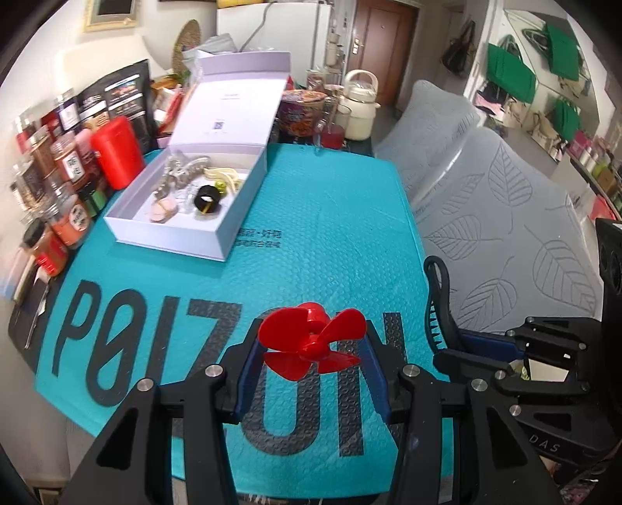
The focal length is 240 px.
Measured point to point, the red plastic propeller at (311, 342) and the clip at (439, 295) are 10.4 cm apart.
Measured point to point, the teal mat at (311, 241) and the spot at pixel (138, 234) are 26.8 cm apart.
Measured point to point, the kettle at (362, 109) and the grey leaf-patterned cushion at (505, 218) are 41.2 cm apart.
